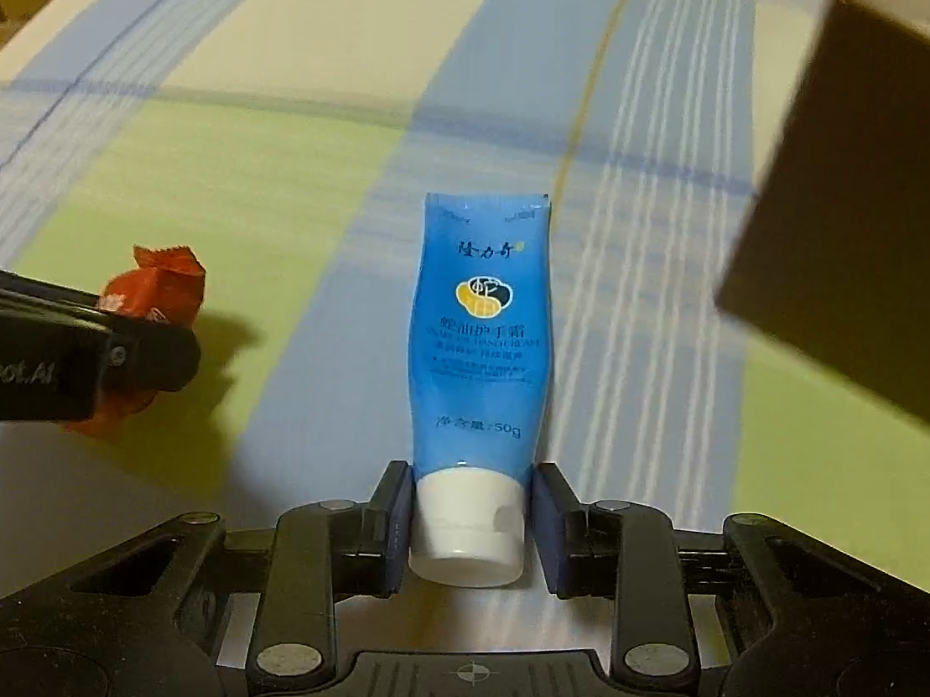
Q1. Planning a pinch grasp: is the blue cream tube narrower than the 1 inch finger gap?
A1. no

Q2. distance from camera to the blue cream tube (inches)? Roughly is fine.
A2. 7 inches

